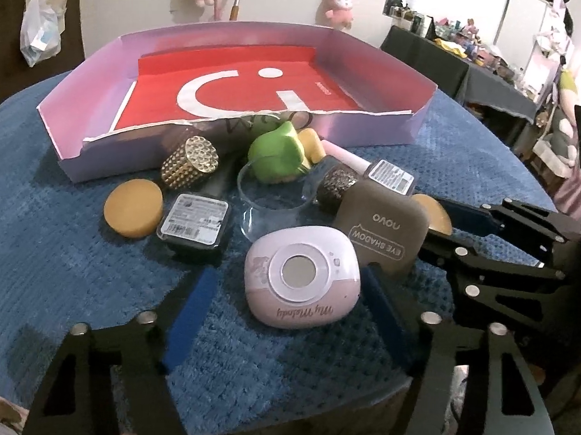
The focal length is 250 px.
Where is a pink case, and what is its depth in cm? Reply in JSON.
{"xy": [326, 300], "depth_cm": 9.5}
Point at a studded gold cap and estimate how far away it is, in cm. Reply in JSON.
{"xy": [194, 159], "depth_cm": 13.7}
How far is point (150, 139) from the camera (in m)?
0.137
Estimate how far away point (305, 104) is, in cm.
25.2
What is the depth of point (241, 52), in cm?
30.6
